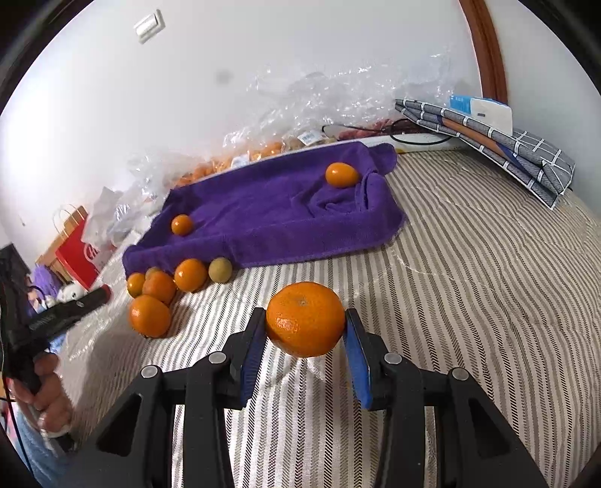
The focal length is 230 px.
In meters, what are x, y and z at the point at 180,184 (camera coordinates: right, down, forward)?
(-0.276, -0.156, 0.444)

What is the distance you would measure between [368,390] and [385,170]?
30.0 cm

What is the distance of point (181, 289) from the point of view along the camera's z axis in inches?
8.34

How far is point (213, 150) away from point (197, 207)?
0.763 feet

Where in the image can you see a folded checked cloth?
[507,150]

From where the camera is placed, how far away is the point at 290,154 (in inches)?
13.70

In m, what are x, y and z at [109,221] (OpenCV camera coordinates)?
(-0.576, -0.100, 0.494)

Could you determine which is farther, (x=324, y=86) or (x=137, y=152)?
(x=137, y=152)

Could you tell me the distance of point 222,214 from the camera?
1.057 ft

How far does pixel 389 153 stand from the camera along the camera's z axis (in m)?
0.298

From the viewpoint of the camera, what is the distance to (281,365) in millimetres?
139

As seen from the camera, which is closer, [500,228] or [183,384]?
[183,384]

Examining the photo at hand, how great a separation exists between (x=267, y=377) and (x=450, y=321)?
12.6 cm

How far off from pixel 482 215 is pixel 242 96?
531 millimetres

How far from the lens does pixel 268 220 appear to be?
27.0cm

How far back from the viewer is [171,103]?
1.418ft

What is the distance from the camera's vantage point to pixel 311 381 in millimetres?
126

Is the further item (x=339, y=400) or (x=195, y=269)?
(x=195, y=269)
